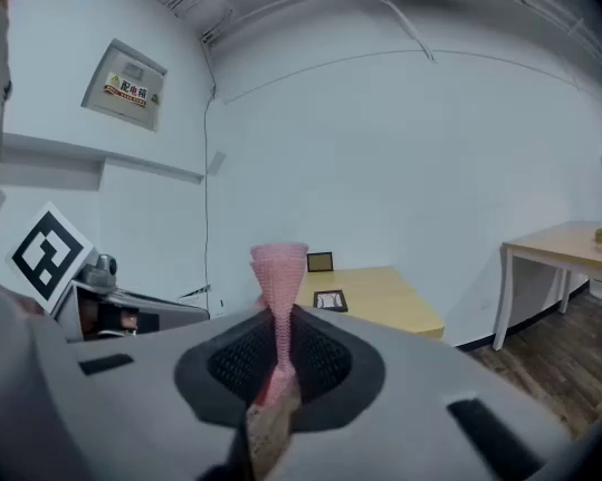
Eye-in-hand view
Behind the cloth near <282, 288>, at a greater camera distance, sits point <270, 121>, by 90.4 cm.
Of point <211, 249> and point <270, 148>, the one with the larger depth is point <211, 249>.
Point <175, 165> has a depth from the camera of 84.7 cm.
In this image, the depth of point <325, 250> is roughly 98.9 cm.
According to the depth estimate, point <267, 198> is 106.2 cm from the camera.
